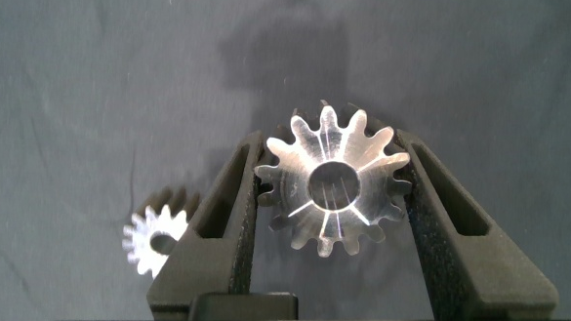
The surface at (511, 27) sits 14.7 cm from the camera.
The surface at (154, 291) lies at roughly 6.6 cm from the camera.
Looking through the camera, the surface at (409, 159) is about 9.8 cm away.
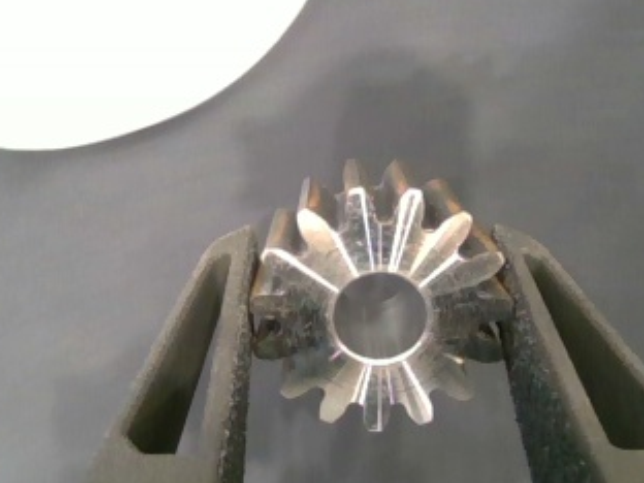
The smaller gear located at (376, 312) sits 10.4 cm from the camera.
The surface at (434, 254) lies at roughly 10.1 cm from the camera.
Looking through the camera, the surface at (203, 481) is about 7.0 cm away.
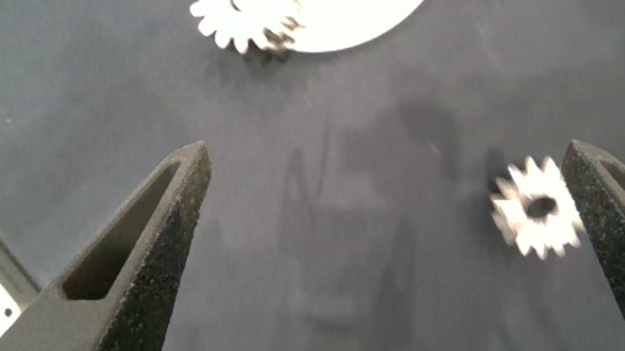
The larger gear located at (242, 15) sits 24.1 cm from the camera.
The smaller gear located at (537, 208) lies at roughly 20.3 cm from the camera.
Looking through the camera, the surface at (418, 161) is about 23.4 cm away.
